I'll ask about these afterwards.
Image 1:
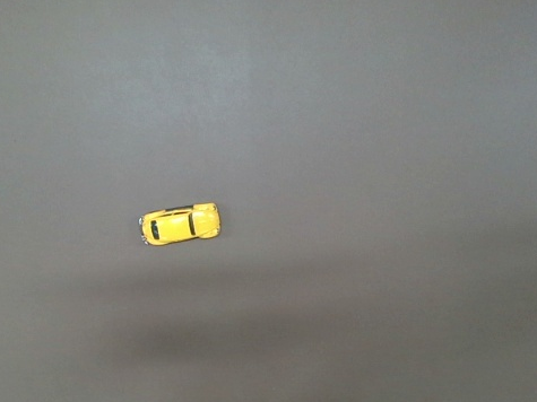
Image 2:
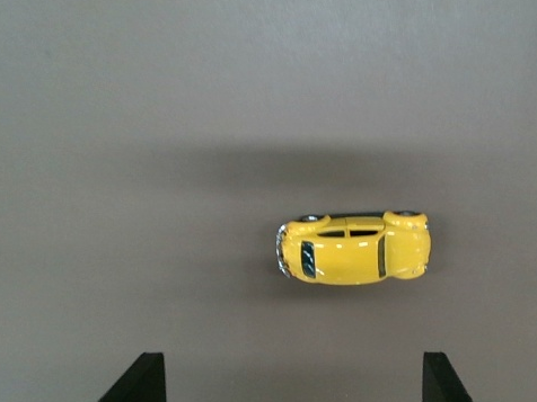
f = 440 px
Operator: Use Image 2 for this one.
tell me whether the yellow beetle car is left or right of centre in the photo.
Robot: right
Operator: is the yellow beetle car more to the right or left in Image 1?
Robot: left
